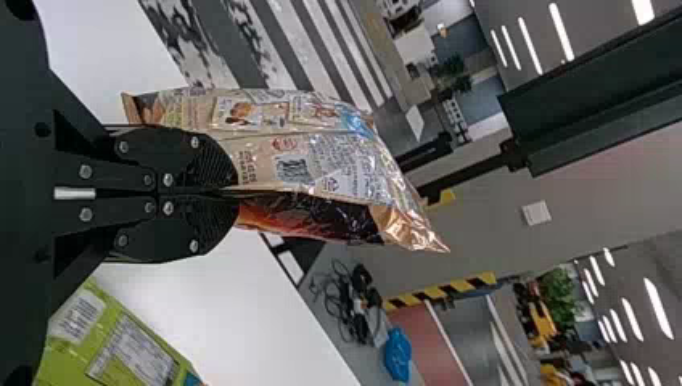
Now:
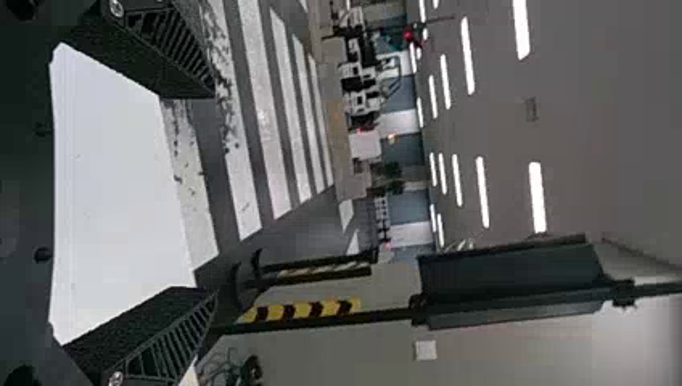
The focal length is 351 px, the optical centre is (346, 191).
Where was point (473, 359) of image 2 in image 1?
[596, 208]
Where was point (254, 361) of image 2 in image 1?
[362, 268]
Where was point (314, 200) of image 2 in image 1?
[376, 112]
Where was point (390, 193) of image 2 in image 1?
[457, 93]
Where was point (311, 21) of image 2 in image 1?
out of view
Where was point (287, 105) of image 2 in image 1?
[315, 21]
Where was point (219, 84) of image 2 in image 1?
[233, 9]
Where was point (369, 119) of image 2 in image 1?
[411, 18]
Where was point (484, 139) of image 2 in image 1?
out of view
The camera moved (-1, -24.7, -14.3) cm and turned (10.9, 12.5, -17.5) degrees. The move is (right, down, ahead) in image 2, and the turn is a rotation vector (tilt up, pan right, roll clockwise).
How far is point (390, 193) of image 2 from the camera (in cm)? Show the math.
Same point in image 1: (457, 93)
Lens distortion: small
With the camera's turn undone = (457, 93) rotated by (-10.9, -12.5, 17.5) degrees = (389, 188)
Parallax in y = 188 − 193 = -5 px, too small to triangulate
Depth ≈ 1523.1 cm
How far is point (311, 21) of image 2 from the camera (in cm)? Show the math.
Same point in image 1: out of view, so can't triangulate
Depth ≈ 617.2 cm
